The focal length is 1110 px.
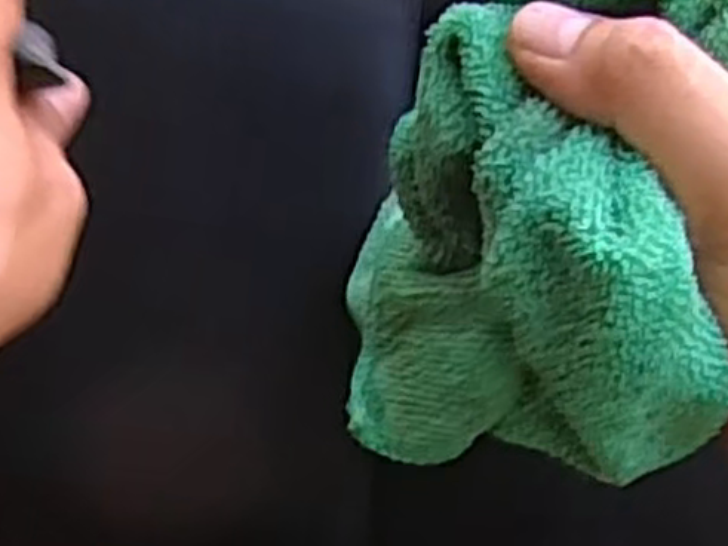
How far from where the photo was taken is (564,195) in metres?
0.216

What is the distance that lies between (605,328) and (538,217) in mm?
26

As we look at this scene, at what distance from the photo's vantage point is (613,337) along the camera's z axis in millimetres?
216

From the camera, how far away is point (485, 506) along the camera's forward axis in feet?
1.374

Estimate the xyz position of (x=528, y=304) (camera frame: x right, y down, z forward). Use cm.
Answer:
(3.4, 0.7, 22.5)

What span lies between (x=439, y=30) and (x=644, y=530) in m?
0.214

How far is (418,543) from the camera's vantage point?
42.9cm

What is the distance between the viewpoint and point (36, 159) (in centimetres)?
34.0

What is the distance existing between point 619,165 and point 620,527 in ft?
0.677

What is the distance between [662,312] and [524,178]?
3.8cm

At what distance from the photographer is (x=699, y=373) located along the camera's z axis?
22.5cm

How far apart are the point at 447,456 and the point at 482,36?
0.100 meters

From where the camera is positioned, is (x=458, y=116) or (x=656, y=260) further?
(x=458, y=116)

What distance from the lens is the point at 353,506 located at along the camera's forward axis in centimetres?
43.9

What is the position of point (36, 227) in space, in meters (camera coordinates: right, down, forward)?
(-0.094, -0.013, 0.332)

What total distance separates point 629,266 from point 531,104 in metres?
0.048

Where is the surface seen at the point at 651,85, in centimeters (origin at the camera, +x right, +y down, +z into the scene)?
(5.7, -3.7, 21.9)

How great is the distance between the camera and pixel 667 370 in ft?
0.729

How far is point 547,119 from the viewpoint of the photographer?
23.3cm
